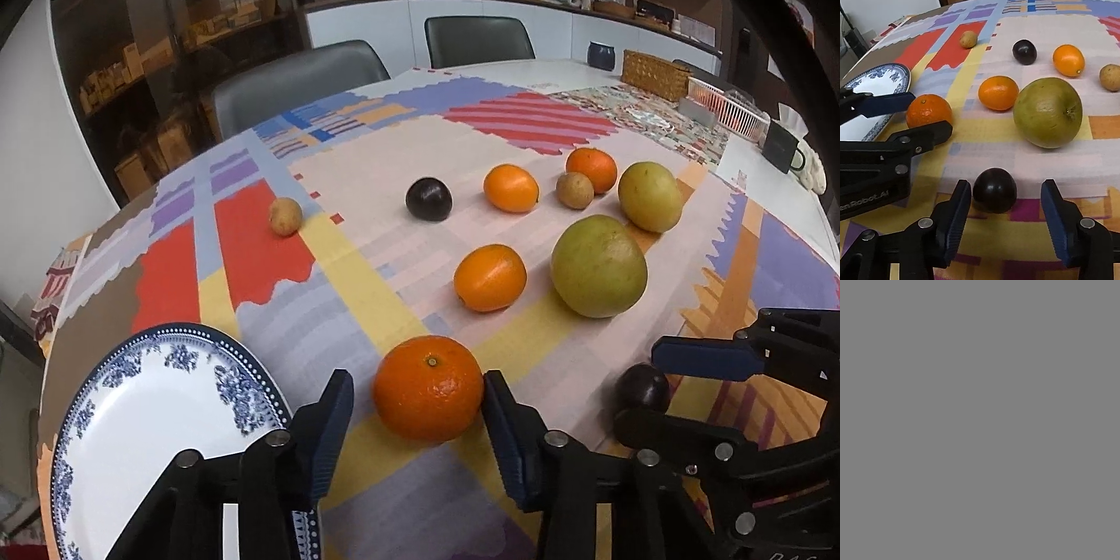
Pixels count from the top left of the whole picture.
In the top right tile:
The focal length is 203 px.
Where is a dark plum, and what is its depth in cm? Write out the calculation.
Location: (995, 190)
Edges: (994, 167), (994, 213)
Size in the image = 213 - 167 = 46 px
Physical size ≈ 2.7 cm
Distance from the camera = focal length · physical size / size in the image = 203 · 2.7 / 46 = 11.9 cm
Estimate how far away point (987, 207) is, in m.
0.111
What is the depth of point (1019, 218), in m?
0.117
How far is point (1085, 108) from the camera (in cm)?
16.7
